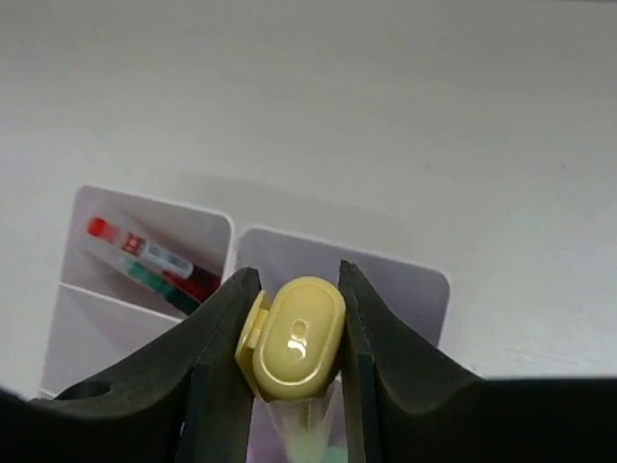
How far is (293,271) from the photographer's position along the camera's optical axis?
0.267 m

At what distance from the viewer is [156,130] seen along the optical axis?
0.479 m

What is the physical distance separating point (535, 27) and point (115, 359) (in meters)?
0.370

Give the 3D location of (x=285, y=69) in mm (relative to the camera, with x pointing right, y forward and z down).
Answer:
(-19, 470, -132)

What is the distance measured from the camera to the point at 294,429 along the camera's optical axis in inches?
5.13

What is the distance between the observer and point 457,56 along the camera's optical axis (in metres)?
0.429

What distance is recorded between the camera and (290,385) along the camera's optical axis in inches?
4.08

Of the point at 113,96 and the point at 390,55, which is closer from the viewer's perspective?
the point at 390,55

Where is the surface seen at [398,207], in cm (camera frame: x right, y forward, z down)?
(6.0, 38.7, -1.6)

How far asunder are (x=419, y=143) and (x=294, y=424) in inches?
12.16

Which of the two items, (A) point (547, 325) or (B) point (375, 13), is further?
(B) point (375, 13)

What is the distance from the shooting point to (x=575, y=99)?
386mm

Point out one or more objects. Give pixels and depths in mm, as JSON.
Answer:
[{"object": "white organiser tray", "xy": [415, 275], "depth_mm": 228}, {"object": "yellow highlighter", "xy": [293, 350], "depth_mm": 106}, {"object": "thin red pen", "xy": [141, 250], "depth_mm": 296}]

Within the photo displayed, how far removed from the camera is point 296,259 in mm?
258

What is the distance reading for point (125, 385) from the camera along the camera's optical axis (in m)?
0.077

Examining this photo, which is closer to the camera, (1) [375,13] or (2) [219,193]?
(2) [219,193]

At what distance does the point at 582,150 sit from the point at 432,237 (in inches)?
4.45

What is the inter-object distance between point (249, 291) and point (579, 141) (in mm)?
320
